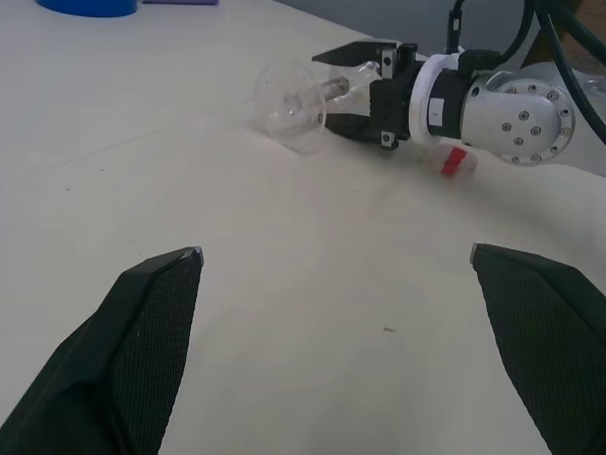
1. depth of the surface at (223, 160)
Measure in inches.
Approximately 11.6 in.
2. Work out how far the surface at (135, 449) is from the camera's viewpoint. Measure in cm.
Approximately 6.4 cm.
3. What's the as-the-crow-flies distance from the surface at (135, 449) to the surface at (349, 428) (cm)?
Approximately 11.5 cm.
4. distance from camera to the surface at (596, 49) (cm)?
Approximately 22.5 cm.
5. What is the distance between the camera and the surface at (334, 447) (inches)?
Approximately 6.0 in.
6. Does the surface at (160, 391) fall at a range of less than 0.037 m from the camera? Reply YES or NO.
NO.
